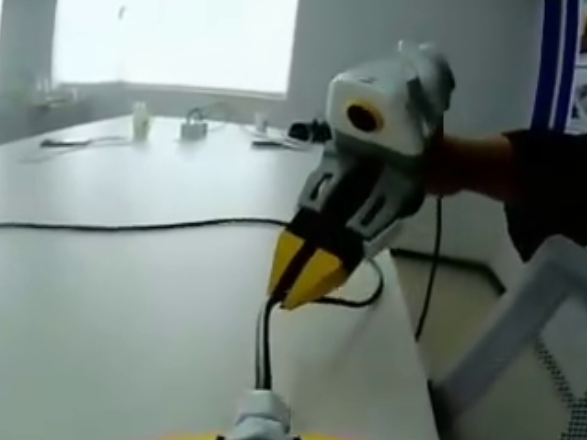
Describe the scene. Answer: A person's arm reaches in from the right with a hand-held gripper over a long white table. A dark cable runs across the table, and a few small items sit at the far end near a bright window. Part of a grey chair is visible at the lower right.
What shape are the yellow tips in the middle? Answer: They are wedge-shaped, tapering towards the ends.
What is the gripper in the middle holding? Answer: It is holding a dark cable between its tips.
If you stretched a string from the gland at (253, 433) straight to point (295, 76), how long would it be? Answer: About 2.35 m apart.
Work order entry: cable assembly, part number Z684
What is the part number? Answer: The part number is Z684.
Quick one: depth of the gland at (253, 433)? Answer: Roughly 0.11 m.
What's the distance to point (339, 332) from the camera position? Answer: It's 0.36 m away.
